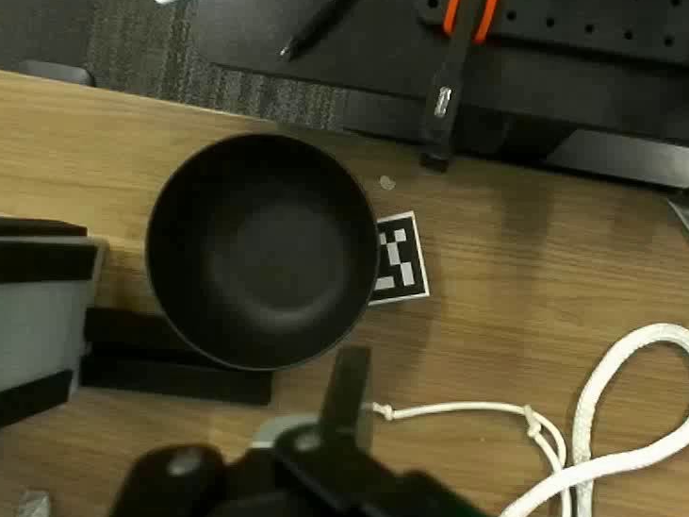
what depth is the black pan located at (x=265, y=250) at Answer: It's about 22.8in away.
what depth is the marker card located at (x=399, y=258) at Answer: It's about 21.6in away.
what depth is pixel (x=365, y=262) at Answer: It's about 21.3in away.
